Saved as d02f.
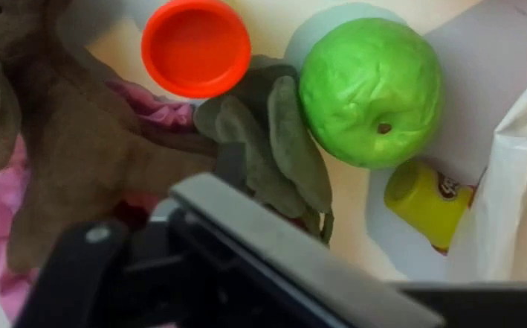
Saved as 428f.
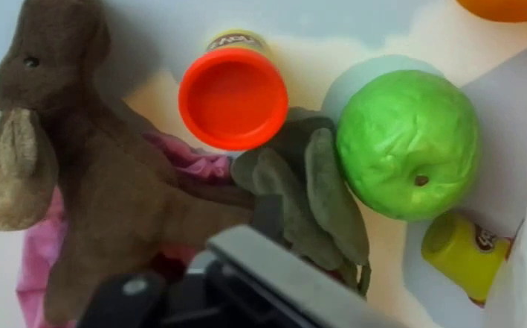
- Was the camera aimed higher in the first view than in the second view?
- No.
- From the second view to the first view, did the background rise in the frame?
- Yes.
